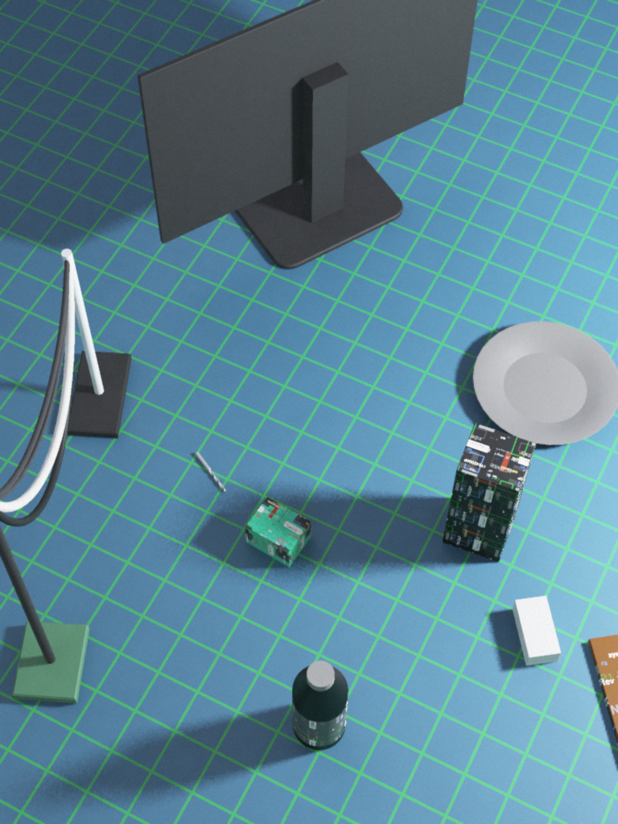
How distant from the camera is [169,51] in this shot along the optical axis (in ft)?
7.262

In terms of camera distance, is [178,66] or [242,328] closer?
[178,66]

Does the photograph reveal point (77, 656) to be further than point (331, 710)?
Yes

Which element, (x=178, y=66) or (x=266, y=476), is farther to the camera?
(x=266, y=476)

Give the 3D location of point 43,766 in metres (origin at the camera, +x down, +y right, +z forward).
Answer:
(0.414, -0.310, 1.597)

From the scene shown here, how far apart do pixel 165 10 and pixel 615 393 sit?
39.53 inches

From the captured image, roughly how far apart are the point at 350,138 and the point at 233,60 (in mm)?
301

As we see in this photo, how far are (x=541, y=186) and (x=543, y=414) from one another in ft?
1.339

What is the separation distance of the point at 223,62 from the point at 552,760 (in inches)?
36.70

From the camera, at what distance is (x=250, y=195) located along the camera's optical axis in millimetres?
1929

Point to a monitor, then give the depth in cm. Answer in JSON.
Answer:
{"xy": [300, 119], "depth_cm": 186.0}

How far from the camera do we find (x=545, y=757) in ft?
5.264

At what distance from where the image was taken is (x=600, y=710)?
5.364 feet

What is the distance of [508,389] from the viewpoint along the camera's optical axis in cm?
186.9

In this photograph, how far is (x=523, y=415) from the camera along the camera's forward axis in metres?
1.847

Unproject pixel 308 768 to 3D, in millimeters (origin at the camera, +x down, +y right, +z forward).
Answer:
(416, 0, 1597)

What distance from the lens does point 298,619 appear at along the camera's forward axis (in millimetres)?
1695

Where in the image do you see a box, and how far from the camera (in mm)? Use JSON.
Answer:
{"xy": [278, 531], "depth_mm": 1709}

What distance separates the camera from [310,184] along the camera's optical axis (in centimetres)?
194.8
